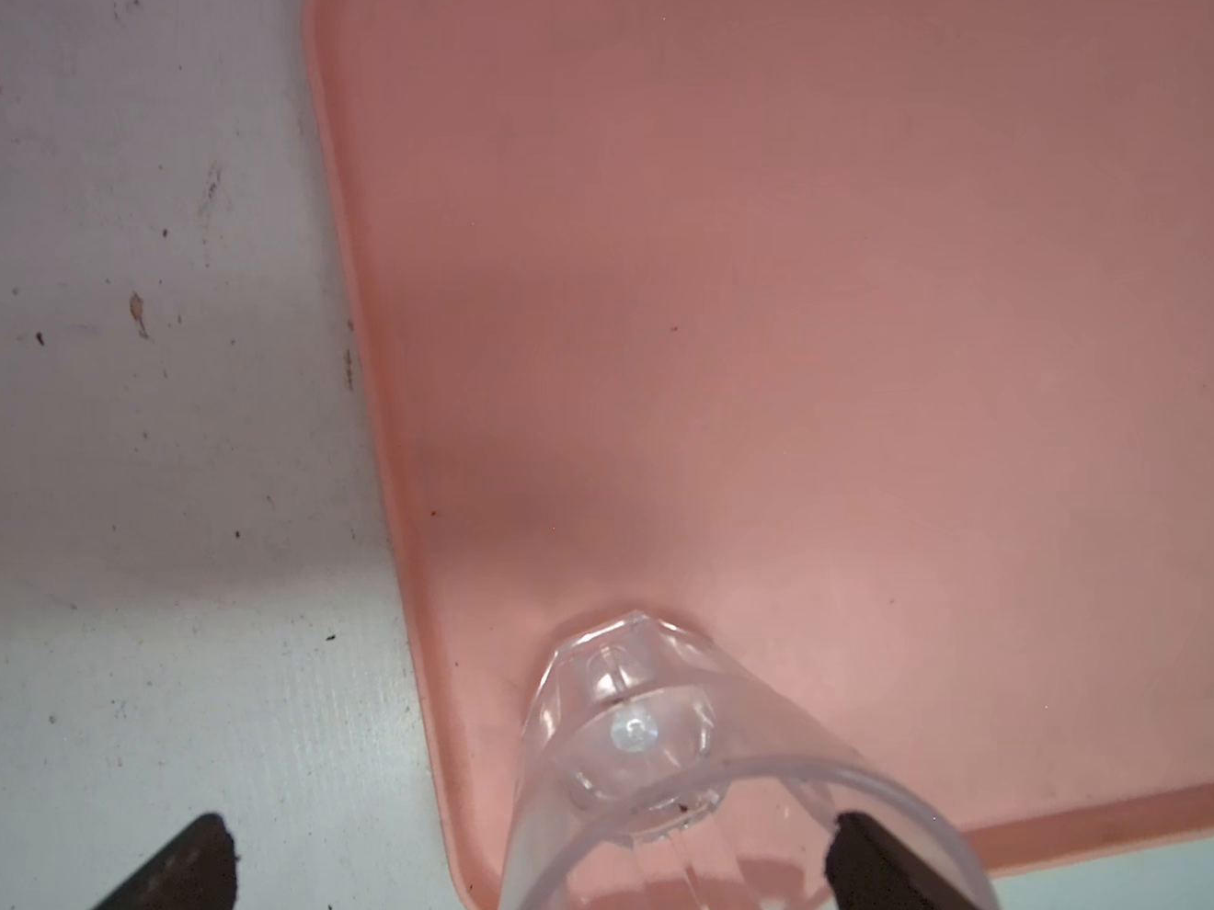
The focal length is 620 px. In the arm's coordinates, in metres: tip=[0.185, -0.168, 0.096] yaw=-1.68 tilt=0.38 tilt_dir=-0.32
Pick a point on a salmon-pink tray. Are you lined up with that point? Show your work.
Salmon-pink tray: pixel (878, 292)
Going straight down, the gripper lands at: (505, 659)
Gap right in the picture ~ 0.102 m
Gap up in the picture ~ 0.097 m
Picture right, in the arm's axes = (cos(yaw), sin(yaw)) = (cos(-1.68), sin(-1.68)) = (-0.109, -0.994)
Picture up, in the arm's axes = (-sin(yaw), cos(yaw)) = (0.994, -0.109)
Move = gap right * picture right + gap up * picture up = 0.102 * (-0.109, -0.994) + 0.097 * (0.994, -0.109) = (0.085, -0.112) m
New position = tip + move = (0.185, -0.168) + (0.085, -0.112) = (0.270, -0.280) m
Distance to move = sqrt(0.085**2 + (-0.112)**2) = 0.141 m
Lined up (within 0.02 m)? 0.141 >= 0.02, so no
